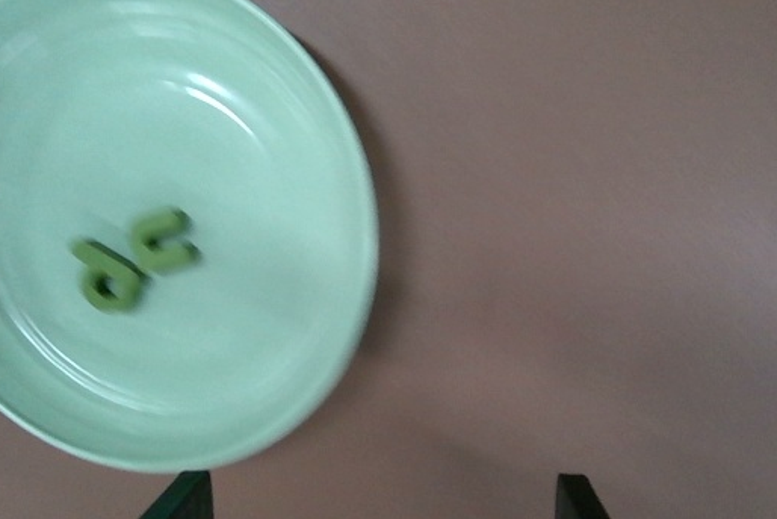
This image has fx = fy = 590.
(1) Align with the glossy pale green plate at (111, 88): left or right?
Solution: Left.
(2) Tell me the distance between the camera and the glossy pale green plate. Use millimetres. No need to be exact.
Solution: 240 millimeters.
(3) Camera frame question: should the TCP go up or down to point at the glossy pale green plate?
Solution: Up.
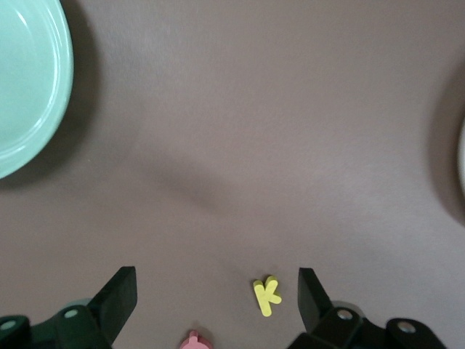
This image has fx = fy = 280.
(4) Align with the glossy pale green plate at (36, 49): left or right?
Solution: Left.
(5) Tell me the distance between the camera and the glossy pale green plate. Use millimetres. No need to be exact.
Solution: 219 millimeters.
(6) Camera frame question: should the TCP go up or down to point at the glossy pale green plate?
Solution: Up.
